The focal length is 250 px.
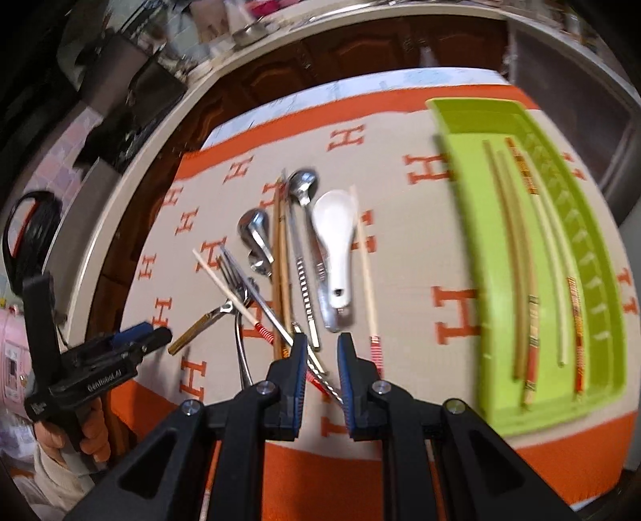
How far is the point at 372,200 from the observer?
222 millimetres

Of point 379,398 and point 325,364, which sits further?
point 325,364

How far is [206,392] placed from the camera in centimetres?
20.7

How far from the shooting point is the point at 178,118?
49.9 centimetres

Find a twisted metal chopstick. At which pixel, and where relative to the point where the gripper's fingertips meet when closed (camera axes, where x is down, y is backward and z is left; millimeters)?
(325,384), offset (44, -39, -2)

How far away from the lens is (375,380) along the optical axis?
0.09 meters

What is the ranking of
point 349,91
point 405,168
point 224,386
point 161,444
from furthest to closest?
point 349,91 → point 405,168 → point 224,386 → point 161,444

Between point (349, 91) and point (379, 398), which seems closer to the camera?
point (379, 398)

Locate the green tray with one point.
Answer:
(473, 209)

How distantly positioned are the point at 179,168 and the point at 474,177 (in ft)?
1.74

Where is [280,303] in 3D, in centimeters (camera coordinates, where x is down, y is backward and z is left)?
(2.4, -20.4, 3.5)

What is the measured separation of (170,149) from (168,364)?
563 mm

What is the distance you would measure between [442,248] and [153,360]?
0.35 meters

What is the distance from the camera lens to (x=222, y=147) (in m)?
0.40

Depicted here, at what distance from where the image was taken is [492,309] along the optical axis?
0.366 feet

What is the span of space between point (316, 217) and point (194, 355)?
0.634ft

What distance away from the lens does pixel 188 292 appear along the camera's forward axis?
10.67 inches

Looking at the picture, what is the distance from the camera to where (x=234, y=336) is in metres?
0.22

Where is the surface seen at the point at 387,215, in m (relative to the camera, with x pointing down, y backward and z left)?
(-0.054, -0.210, -0.059)
